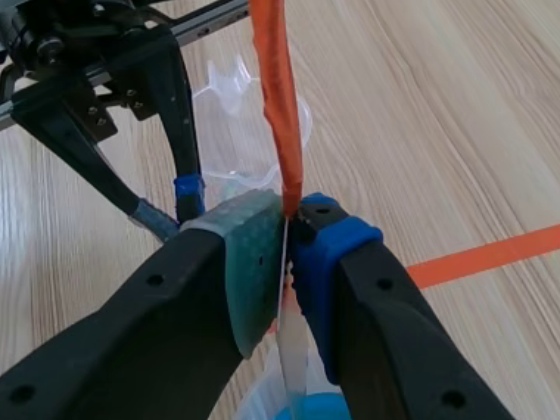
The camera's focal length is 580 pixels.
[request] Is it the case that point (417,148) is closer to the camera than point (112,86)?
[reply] No.
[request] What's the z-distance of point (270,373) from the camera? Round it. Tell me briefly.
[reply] That's 38 centimetres.
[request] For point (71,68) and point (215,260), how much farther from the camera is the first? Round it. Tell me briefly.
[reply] It's 17 centimetres deeper.
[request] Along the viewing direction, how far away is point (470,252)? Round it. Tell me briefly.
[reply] Estimated at 42 centimetres.
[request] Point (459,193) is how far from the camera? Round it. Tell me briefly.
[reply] Roughly 45 centimetres.
